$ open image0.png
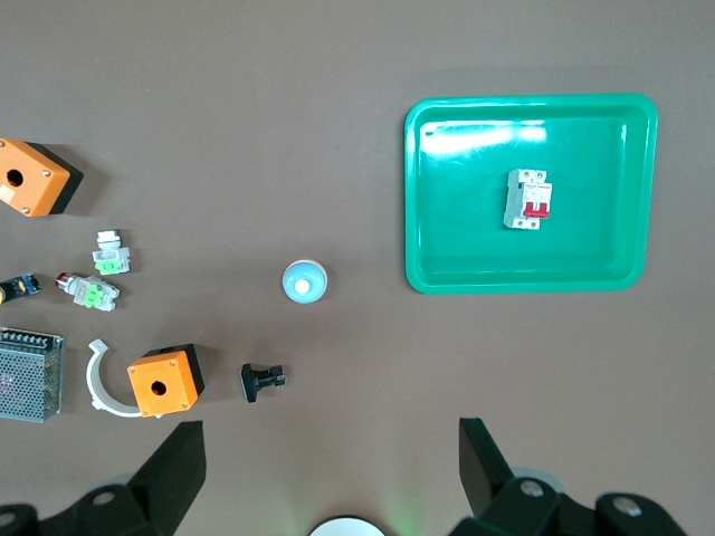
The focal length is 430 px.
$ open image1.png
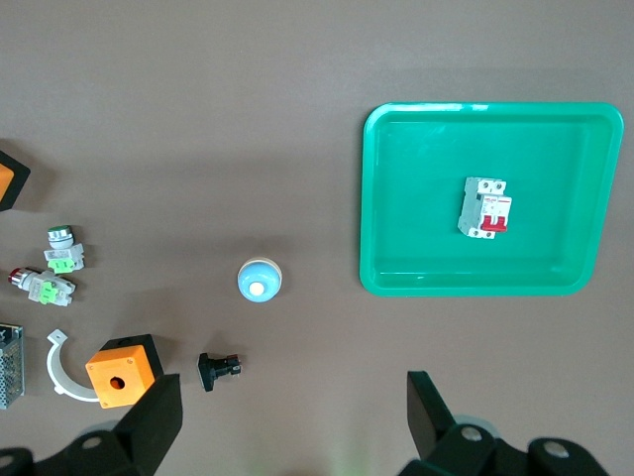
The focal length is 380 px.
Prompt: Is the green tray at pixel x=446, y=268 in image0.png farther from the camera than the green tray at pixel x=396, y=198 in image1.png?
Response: yes

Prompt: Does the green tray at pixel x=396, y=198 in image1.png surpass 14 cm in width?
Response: yes

